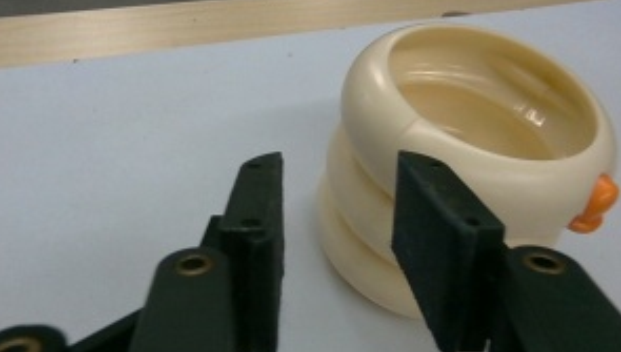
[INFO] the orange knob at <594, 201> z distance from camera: 5.8 in.
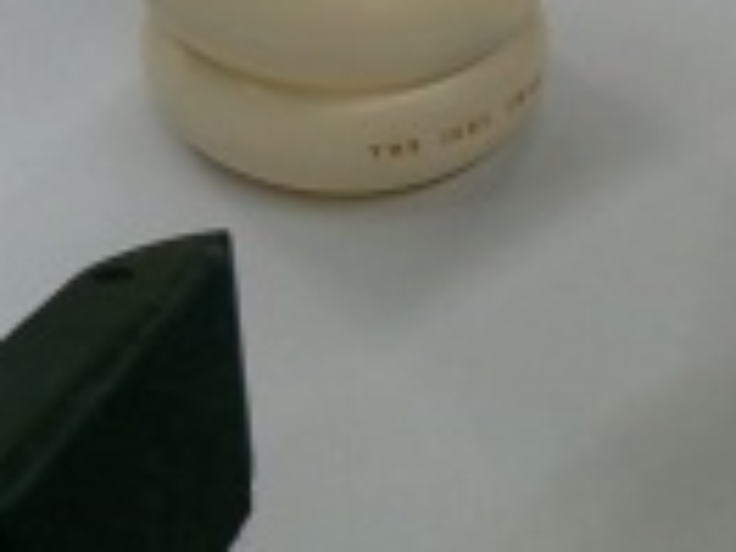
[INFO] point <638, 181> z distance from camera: 12.1 in.
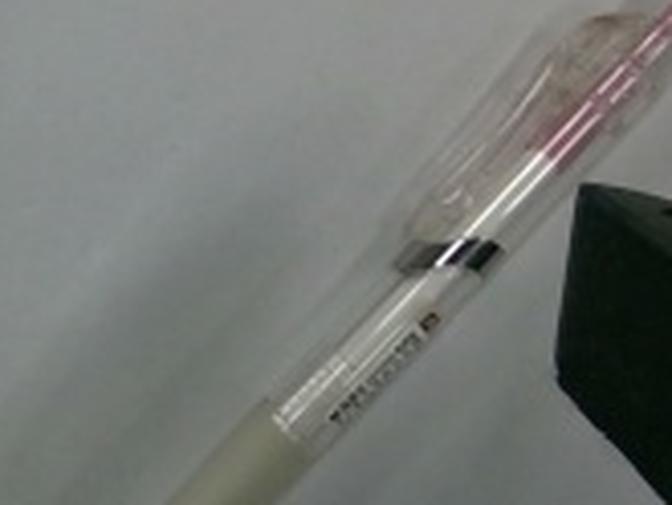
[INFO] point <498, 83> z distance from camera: 6.0 in.
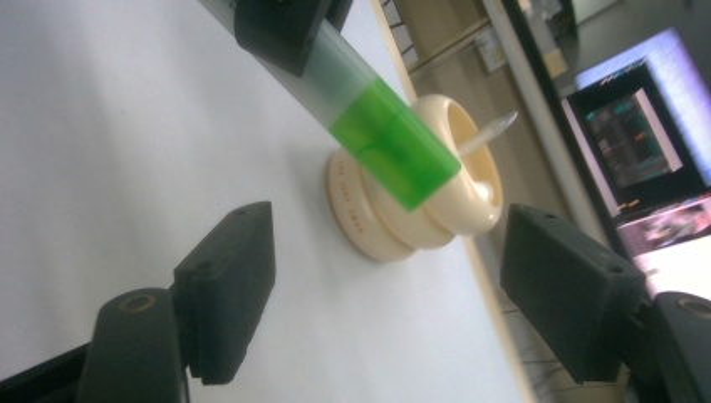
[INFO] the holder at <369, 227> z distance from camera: 9.8 in.
